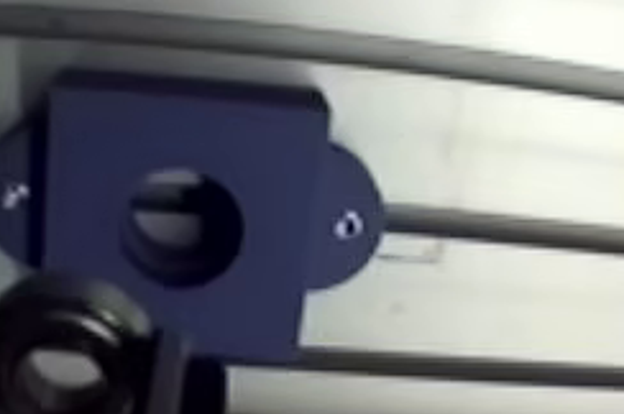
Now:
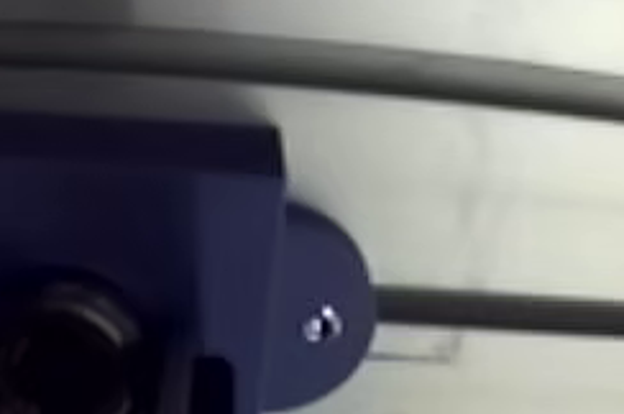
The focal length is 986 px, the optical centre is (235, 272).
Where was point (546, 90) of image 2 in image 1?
[500, 71]
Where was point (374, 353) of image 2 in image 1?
[382, 254]
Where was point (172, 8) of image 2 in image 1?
[250, 8]
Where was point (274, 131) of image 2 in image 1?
[319, 93]
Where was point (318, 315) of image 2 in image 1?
[345, 217]
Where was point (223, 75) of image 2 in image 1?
[284, 54]
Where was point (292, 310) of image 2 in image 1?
[328, 214]
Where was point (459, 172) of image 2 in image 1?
[441, 124]
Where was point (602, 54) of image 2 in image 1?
[537, 45]
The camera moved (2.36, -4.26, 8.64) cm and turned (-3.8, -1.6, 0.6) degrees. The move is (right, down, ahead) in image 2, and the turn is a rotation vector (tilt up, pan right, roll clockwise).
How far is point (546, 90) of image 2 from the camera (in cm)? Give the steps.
Same point in image 1: (500, 71)
Lens distortion: too large to triangulate
Estimated depth ≈ 18.8 cm
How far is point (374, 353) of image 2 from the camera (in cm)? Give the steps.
Same point in image 1: (382, 254)
Lens distortion: small
Without the rotation = (382, 254) rotated by (3.8, 1.6, -0.6) degrees = (410, 186)
Disparity in y = 186 - 353 = -167 px
Pixels from centre = 186 - 272 = -86 px
Depth = (focal length × move down - pixels from centre × move ahead) / disparity = (986 × (-4.26) - (-86) × 8.64) / (-167) = (-4200.36 - (-743.04)) / (-167) = -3457.32 / (-167) = 20.7 cm
